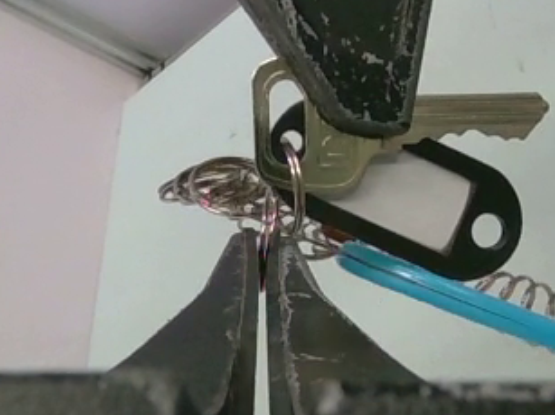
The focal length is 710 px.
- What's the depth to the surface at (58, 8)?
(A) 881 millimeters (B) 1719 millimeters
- (A)
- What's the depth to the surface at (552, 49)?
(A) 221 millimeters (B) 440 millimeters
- (B)
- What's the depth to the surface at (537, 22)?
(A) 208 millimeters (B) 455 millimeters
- (B)
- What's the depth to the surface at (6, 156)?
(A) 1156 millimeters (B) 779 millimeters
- (B)
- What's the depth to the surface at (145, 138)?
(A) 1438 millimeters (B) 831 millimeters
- (B)
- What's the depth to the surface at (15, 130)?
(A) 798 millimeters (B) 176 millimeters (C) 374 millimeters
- (A)
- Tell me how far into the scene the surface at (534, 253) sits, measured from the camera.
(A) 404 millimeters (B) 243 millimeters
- (A)
